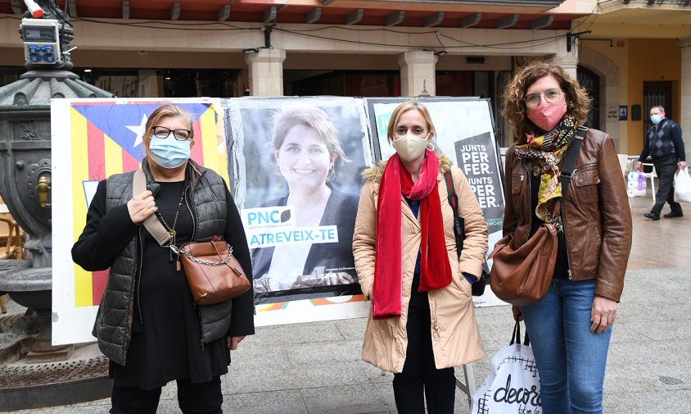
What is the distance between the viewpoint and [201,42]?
1451 centimetres

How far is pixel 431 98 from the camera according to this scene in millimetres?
4039

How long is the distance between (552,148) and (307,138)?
136 cm

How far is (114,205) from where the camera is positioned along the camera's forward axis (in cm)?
276

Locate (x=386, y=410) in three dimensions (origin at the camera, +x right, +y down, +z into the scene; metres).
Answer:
(0.24, 1.20, 4.11)

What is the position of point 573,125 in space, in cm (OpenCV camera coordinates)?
(96, -34, 292)

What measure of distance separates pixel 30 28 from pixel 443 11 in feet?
39.7

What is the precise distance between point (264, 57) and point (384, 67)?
177 inches

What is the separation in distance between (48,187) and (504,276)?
2976 mm

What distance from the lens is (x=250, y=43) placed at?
578 inches

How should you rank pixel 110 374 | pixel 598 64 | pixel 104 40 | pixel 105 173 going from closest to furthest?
pixel 110 374
pixel 105 173
pixel 104 40
pixel 598 64

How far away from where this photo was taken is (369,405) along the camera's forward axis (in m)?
4.20

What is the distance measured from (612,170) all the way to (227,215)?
161cm

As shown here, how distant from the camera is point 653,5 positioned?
1638cm

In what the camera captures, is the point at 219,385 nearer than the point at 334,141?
Yes

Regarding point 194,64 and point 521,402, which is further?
point 194,64

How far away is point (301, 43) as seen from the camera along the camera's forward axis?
594 inches

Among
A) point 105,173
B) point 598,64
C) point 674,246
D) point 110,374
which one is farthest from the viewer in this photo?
point 598,64

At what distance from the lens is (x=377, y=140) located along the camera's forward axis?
384cm

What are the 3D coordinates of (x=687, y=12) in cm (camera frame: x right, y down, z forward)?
(856, -486, 1736)

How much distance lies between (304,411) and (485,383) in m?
1.31

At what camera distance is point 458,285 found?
3.18 m

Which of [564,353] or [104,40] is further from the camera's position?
[104,40]
